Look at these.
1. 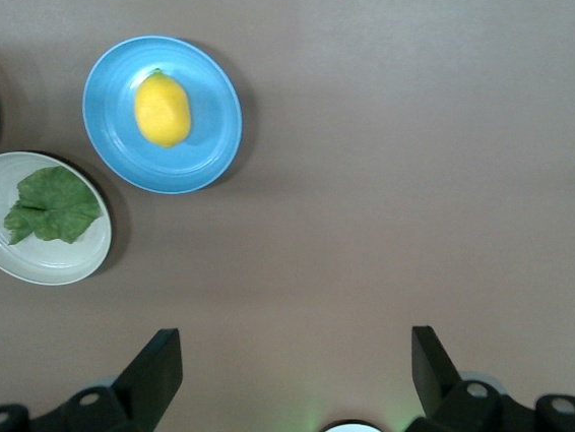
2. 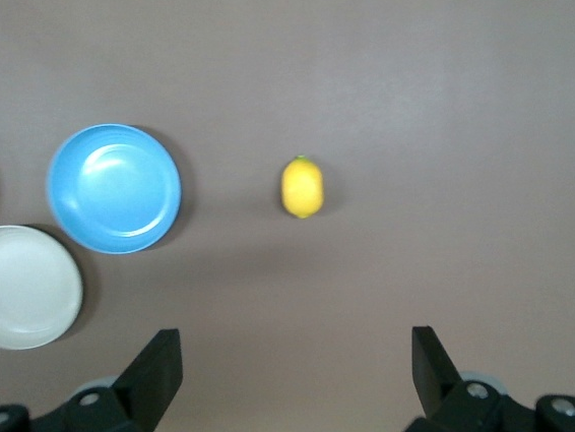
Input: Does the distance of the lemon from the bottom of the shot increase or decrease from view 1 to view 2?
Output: decrease
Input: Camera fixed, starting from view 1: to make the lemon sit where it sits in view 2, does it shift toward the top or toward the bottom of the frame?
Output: toward the bottom
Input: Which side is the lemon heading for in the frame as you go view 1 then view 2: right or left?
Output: right
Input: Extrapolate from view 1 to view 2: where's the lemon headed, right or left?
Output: right
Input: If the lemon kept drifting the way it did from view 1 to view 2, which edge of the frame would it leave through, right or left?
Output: right
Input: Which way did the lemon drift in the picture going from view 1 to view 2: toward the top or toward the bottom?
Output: toward the bottom
